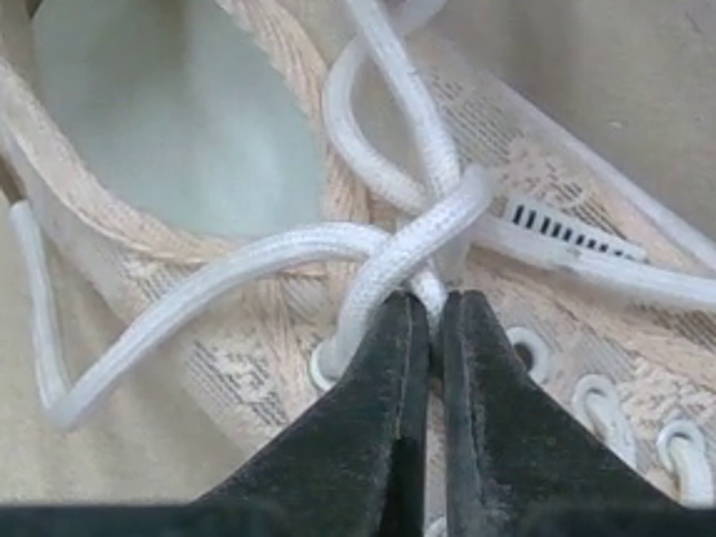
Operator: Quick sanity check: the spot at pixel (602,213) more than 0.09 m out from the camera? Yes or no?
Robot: Yes
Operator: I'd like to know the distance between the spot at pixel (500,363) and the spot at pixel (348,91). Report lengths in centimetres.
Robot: 6 cm
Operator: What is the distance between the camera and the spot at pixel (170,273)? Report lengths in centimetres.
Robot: 16 cm
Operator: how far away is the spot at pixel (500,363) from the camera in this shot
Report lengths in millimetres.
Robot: 113 mm
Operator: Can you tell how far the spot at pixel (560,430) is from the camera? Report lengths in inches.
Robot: 4 in
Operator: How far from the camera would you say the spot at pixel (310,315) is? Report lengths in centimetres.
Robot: 16 cm
